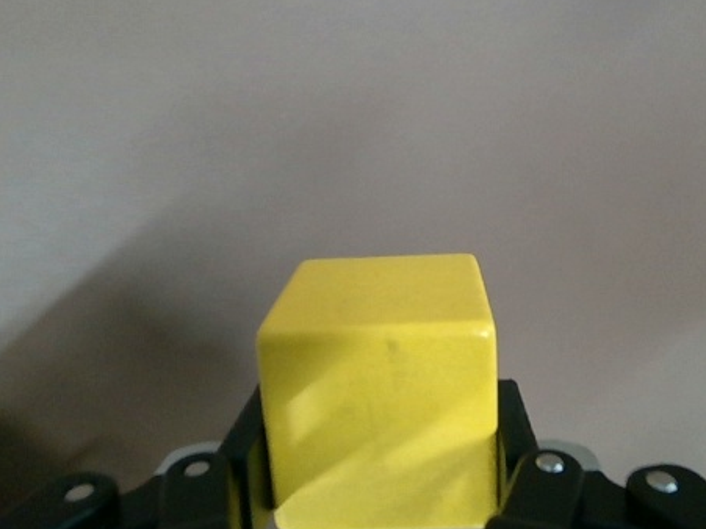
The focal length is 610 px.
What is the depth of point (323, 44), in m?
0.396
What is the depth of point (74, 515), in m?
0.099
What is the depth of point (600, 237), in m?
0.468
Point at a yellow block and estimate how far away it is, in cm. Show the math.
Position in the image: (378, 395)
Edge pixels: (262, 400), (497, 390)
Size in pixels = √((497 - 262)² + (400 - 390)²) = 235 px
True size ≈ 4.8 cm
Distance = focal length × true size / size in pixels = 610 × 4.8 / 235 = 12.5 cm
